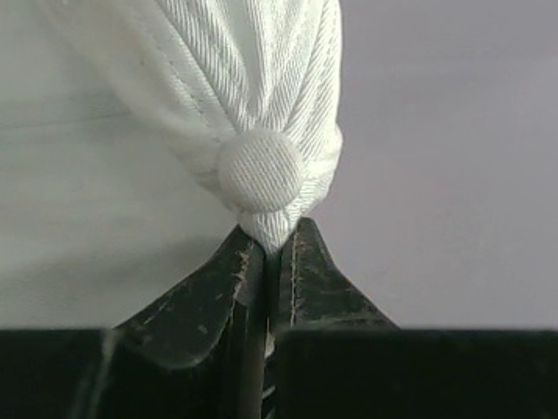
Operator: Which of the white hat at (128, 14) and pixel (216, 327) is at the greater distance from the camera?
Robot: the white hat at (128, 14)
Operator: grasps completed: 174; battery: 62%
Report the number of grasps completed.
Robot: 174 grasps
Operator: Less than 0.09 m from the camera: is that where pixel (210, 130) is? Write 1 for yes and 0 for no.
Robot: 0
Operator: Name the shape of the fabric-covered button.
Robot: Round, like a dome
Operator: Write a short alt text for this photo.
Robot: Dark gripper jaws pinch gathered white fabric just below a fabric-covered button.
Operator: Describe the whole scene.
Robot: A close-up shows white twill fabric with lines of stitching, bunched together and held between two dark gripper fingers. A round button covered in the same cloth sits just above the tips. The background on the right is a plain, pale greyish purple.
